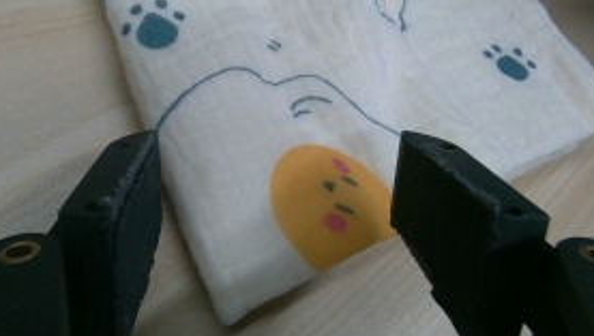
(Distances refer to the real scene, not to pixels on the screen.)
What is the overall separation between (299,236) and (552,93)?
10.6 cm

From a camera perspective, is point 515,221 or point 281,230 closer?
point 515,221

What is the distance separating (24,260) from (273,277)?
55 millimetres

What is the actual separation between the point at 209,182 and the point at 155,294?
27 millimetres

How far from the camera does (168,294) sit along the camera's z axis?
10.2 centimetres

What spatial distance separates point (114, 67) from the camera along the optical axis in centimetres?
11.8

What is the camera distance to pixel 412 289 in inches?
5.02

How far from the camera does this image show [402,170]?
0.097 meters

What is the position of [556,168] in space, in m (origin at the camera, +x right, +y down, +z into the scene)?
(0.088, 0.000, 0.171)

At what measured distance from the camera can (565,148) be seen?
0.156m

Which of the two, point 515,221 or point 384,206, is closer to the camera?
point 515,221

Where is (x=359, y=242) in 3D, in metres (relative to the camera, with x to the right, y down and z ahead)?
(0.014, 0.018, 0.114)

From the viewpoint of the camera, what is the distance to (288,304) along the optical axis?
11.2 centimetres

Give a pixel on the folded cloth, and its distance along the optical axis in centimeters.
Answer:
[320,39], 13.2 centimeters

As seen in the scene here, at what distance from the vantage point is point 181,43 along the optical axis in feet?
0.369

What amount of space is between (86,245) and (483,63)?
0.138 meters

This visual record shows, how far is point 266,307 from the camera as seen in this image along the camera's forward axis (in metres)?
0.110

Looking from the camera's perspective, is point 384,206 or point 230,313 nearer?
point 230,313
